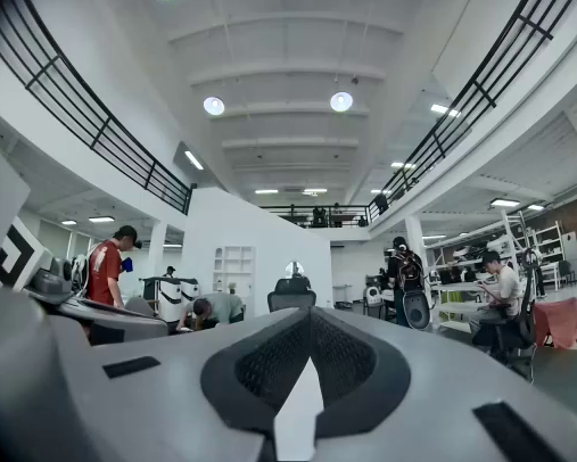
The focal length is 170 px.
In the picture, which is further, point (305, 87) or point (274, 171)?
point (274, 171)

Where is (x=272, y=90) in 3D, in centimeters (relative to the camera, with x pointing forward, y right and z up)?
(387.8, -54.3, 377.0)

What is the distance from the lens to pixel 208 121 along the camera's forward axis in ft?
15.758

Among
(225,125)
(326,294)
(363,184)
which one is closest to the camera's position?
(326,294)

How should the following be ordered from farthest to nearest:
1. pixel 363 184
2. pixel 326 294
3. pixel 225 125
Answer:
pixel 363 184 > pixel 225 125 > pixel 326 294

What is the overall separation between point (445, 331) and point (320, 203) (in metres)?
7.519

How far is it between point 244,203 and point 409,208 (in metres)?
3.819

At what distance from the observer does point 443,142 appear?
6.716 feet

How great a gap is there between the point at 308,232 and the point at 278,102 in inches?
149.11

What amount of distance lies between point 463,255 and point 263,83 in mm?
5784

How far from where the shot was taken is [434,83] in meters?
2.627

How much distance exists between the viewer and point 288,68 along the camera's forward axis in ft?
10.406

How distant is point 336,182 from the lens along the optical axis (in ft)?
24.182

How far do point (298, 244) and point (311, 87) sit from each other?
414.4cm

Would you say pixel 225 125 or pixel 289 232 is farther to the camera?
pixel 225 125

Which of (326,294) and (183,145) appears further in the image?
(183,145)

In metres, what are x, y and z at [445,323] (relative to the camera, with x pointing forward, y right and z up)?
(2.310, 2.996, -1.888)

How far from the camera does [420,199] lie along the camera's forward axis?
265.6 centimetres

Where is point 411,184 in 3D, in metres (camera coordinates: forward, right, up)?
(3.326, 2.853, 1.085)

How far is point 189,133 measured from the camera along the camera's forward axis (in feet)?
14.215

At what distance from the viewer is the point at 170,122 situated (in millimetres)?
3606

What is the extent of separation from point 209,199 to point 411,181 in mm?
5054

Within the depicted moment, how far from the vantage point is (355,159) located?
5960 mm
